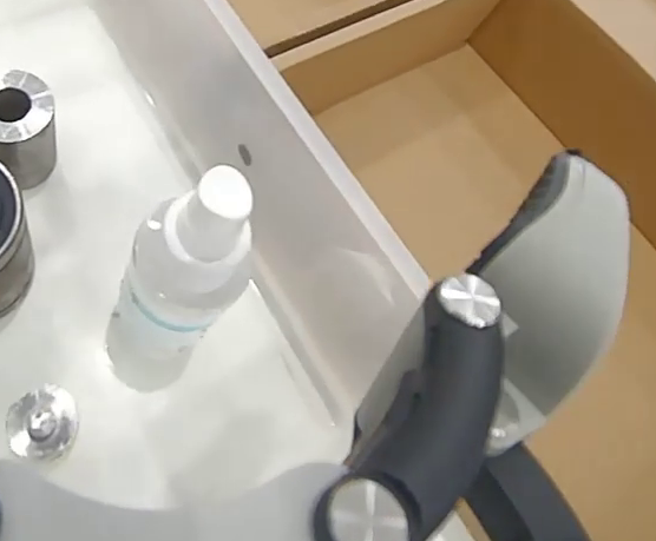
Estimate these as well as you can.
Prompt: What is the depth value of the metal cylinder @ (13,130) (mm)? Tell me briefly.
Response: Looks like 209 mm.

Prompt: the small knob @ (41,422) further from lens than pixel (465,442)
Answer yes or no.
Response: yes

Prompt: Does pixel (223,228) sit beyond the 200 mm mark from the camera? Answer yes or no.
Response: no

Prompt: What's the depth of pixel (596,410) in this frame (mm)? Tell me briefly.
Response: About 331 mm.

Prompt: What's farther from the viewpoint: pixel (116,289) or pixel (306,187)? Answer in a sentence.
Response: Pixel (116,289) is deeper.

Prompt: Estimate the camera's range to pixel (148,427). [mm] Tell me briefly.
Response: 251 mm or so.

